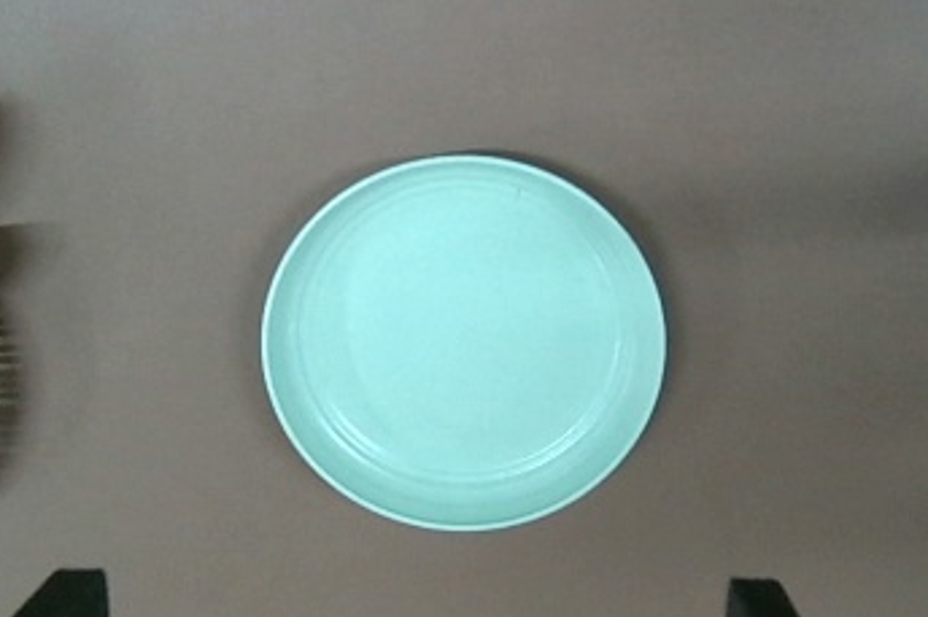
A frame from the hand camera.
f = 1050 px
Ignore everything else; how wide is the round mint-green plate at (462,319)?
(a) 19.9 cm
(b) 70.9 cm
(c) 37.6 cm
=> a
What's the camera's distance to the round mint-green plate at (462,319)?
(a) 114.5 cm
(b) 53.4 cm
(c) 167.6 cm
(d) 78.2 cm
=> b
